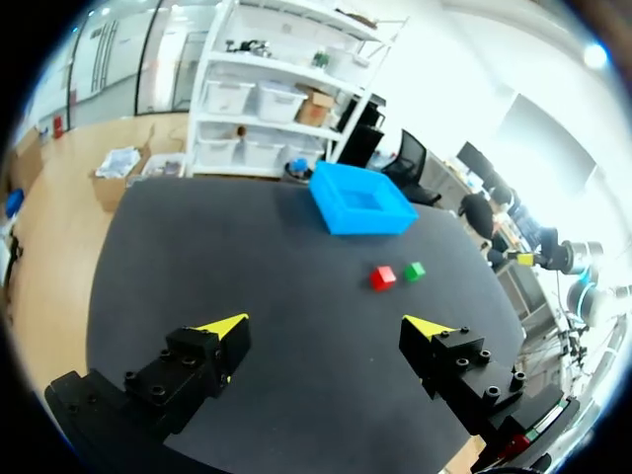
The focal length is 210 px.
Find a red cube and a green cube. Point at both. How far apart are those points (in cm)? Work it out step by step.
Red cube: pixel (382, 278), depth ≈ 34.9 cm
Green cube: pixel (413, 272), depth ≈ 40.6 cm
Offset across the image ≈ 8.4 cm
Depth offset = 40.6 - 34.9 = 5.7 cm
Total distance = √(offset across the image² + depth offset²) = √(8.4² + 5.7²) = 10.2 cm
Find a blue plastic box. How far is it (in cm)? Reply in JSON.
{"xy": [358, 201], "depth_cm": 53.2}
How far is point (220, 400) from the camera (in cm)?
15.7
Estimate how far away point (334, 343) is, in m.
0.263
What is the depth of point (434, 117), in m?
2.116
